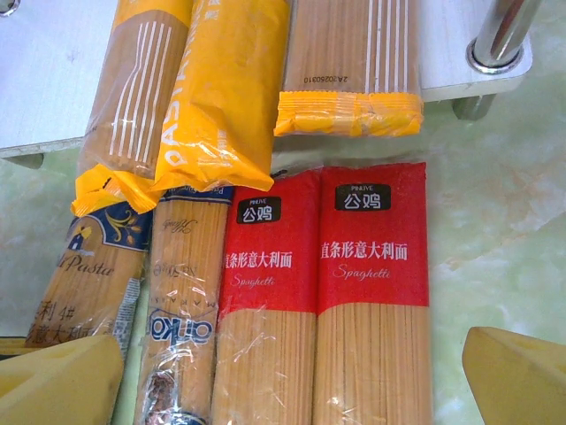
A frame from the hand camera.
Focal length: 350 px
[request] To keep the shelf leg near x=500, y=30 from colliding with the red packs near x=371, y=292, which sideways direction in the image should it not be moved, right or left?
a) left b) right
[reply] a) left
[request] Reading the photo row by row from the bottom, which of the shelf leg near x=500, y=30 or the red packs near x=371, y=292 would you reach first?
a) the shelf leg b) the red packs
[reply] b) the red packs
[request] If the arm jogs its gripper a bit to the left in the camera image, does that move it away from or toward the shelf leg near x=500, y=30?
a) toward b) away from
[reply] b) away from
